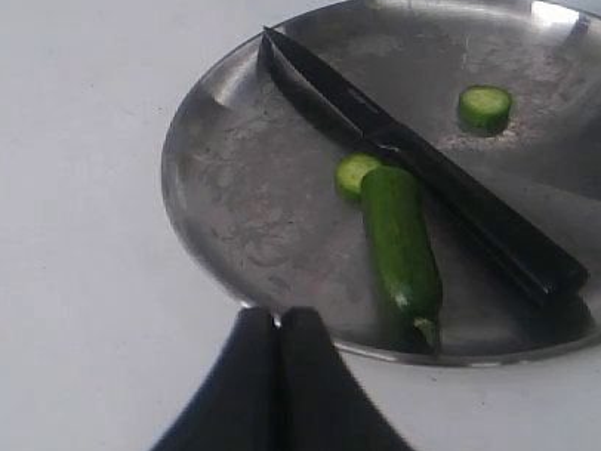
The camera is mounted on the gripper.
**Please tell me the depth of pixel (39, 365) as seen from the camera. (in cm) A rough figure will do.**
28

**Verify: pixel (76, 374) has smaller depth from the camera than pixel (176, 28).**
Yes.

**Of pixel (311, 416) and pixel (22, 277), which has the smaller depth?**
pixel (311, 416)

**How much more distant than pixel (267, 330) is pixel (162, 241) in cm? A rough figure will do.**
21

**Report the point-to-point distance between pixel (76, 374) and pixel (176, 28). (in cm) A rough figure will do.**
26

